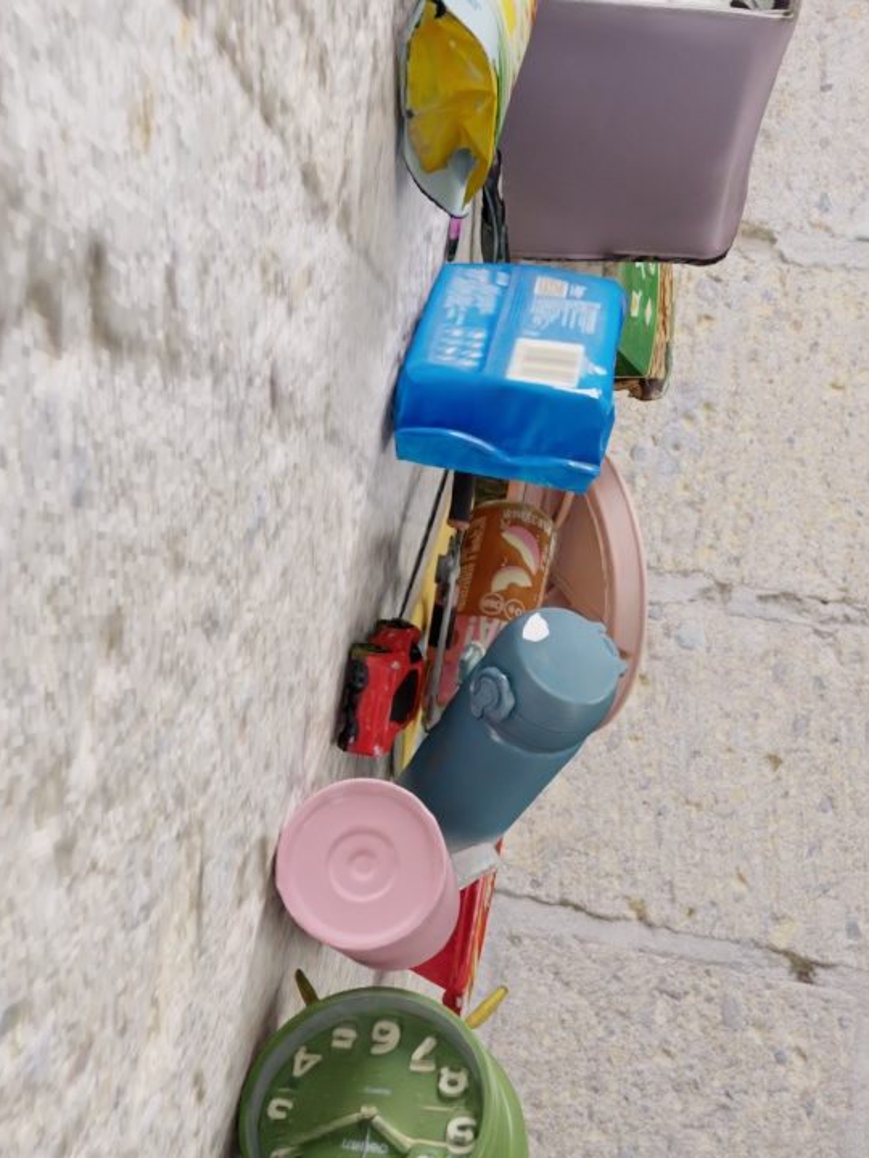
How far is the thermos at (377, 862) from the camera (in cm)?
64.8
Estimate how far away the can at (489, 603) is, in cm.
88.9
